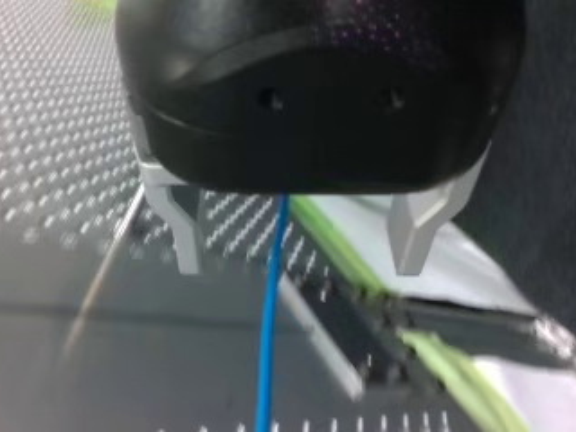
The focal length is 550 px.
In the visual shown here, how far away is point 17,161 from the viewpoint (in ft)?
1.077

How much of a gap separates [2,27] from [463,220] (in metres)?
0.679

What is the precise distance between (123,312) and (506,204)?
0.685 m

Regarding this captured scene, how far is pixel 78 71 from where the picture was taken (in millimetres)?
534

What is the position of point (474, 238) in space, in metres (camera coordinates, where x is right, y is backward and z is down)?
(0.284, -0.852, 0.035)

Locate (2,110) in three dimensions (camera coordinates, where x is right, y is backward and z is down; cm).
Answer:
(-20.1, -37.9, -7.4)

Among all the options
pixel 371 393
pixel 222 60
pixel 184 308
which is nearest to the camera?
pixel 222 60

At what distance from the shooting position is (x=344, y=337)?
0.350 metres

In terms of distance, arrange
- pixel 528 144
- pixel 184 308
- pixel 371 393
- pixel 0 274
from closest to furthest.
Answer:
pixel 0 274 < pixel 184 308 < pixel 371 393 < pixel 528 144

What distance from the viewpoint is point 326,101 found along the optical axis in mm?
78

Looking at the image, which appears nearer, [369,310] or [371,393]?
[371,393]

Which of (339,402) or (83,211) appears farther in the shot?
(83,211)

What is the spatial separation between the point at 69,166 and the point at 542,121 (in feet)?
2.250

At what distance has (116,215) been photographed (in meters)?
0.336

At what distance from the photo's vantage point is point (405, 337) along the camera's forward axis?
40.7 centimetres

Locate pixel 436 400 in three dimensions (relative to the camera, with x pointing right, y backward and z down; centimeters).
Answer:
(9.4, -35.1, 11.8)

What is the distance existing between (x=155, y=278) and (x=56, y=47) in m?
0.369

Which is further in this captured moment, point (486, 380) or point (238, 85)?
point (486, 380)

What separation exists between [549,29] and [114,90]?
65.1 cm

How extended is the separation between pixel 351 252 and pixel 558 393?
0.687 ft

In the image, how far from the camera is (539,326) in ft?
2.099

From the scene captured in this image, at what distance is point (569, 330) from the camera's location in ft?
2.151

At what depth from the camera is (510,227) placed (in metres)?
0.797
